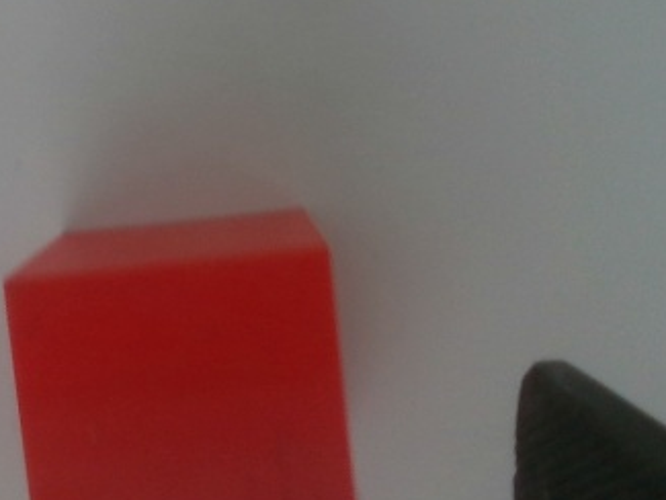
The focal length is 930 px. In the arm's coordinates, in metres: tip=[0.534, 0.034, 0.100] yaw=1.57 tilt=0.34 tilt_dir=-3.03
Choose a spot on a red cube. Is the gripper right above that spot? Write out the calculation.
Red cube: at (173, 314)
Spot straight below the gripper: (251, 388)
Gap right in the picture ~ -0.011 m
Gap up in the picture ~ 0.012 m
Picture right, in the arm's axes = (cos(yaw), sin(yaw)) = (cos(1.57), sin(1.57)) = (0.001, 1.000)
Picture up, in the arm's axes = (-sin(yaw), cos(yaw)) = (-1.000, 0.001)
Move = gap right * picture right + gap up * picture up = -0.011 * (0.001, 1.000) + 0.012 * (-1.000, 0.001) = (-0.012, -0.011) m
Target = tip + move = (0.534, 0.034) + (-0.012, -0.011) = (0.522, 0.023) m
Length of the move = sqrt((-0.012)**2 + (-0.011)**2) = 0.016 m
Lined up (within 0.02 m)? 0.016 < 0.02, so yes
